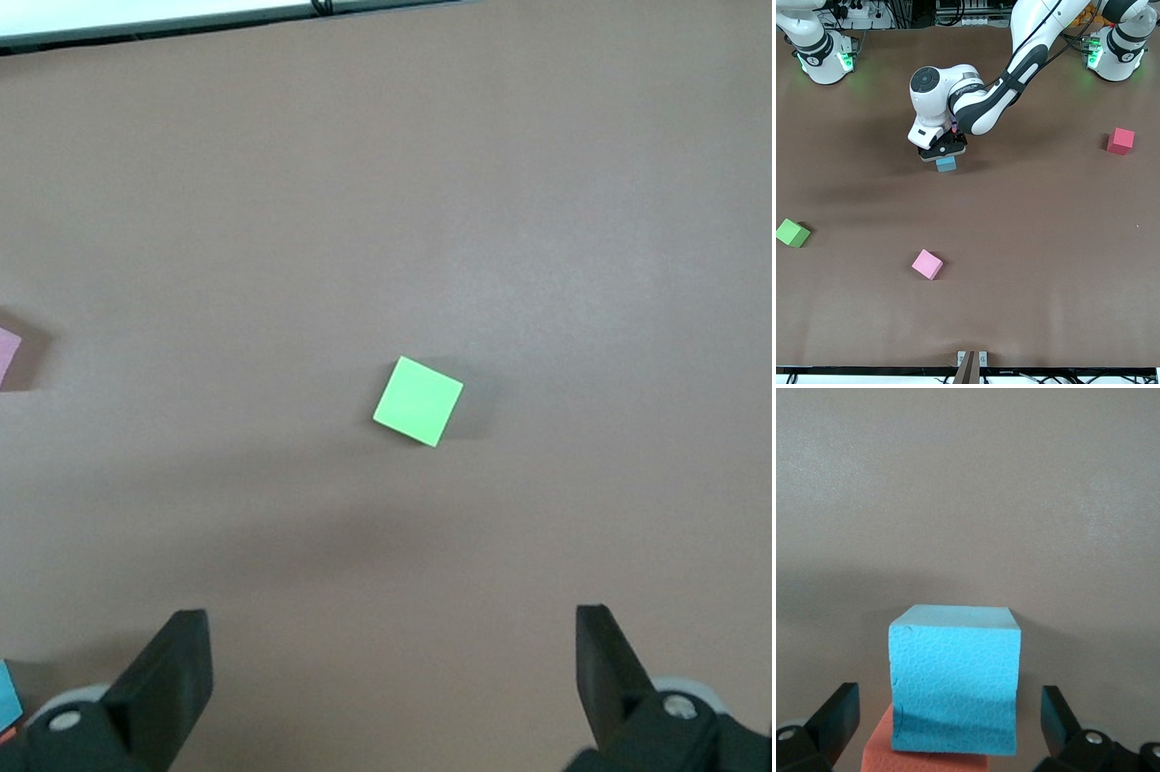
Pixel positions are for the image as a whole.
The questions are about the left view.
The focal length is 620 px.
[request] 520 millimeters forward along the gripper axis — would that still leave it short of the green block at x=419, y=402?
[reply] No.
